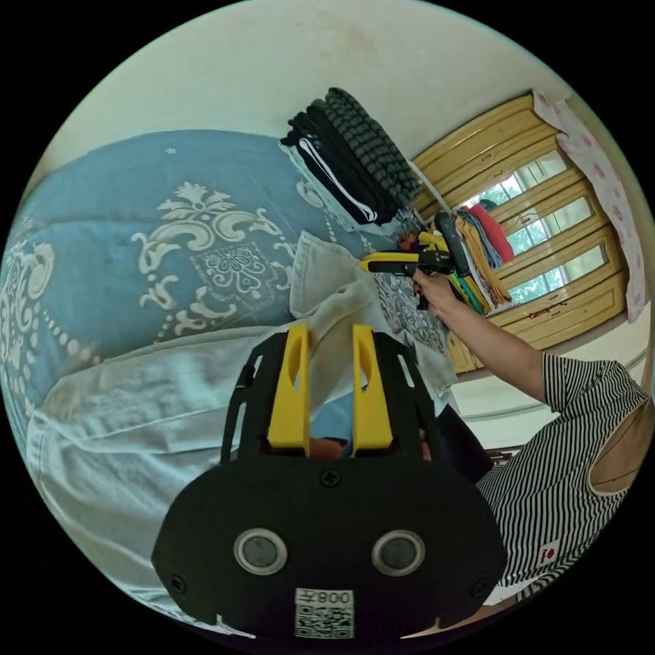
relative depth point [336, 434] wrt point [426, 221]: -77 cm.
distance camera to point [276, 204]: 32 cm.
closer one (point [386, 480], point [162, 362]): Point [386, 480].
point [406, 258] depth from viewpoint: 33 cm.
